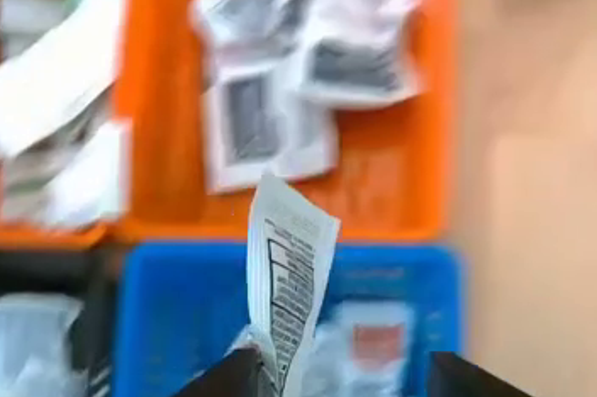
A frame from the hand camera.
[request] The white packet near (x=29, y=95) never gets reached by a sideways scan starting at the image centre if the scan goes which way, left or right?
[reply] right
[request] Which side edge of the frame is the white packet near (x=29, y=95) farthest from: left or right?
[reply] right
